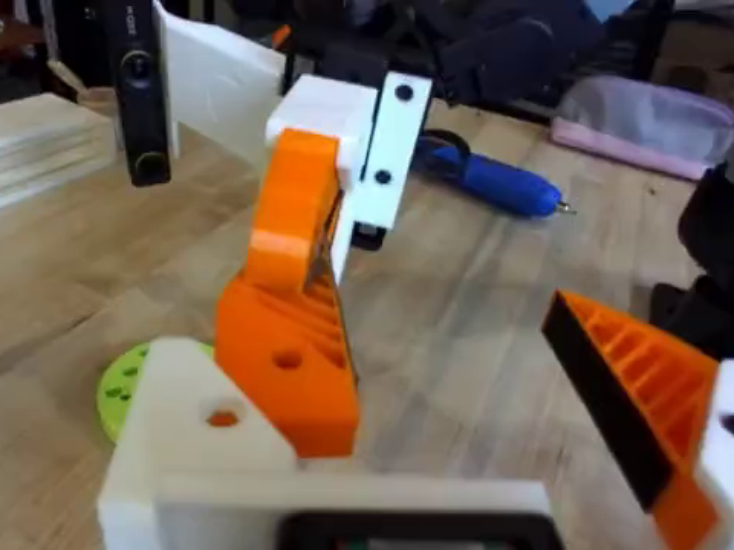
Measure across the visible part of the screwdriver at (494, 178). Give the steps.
Real size ≈ 4.5 cm
Edge pixels: (485, 200), (502, 163)
Apparent size = √((502 − 485)² + (200 − 163)²) = 41 px
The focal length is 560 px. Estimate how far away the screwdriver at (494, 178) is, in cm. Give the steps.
Depth = focal length × real size / apparent size = 560 × 4.5 / 41 = 61.5 cm
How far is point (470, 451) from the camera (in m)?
0.360
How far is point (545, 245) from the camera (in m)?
0.587
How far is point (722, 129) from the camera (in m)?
0.770
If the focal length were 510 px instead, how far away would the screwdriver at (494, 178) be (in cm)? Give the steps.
Depth = focal length × real size / apparent size = 510 × 4.5 / 41 = 56.0 cm
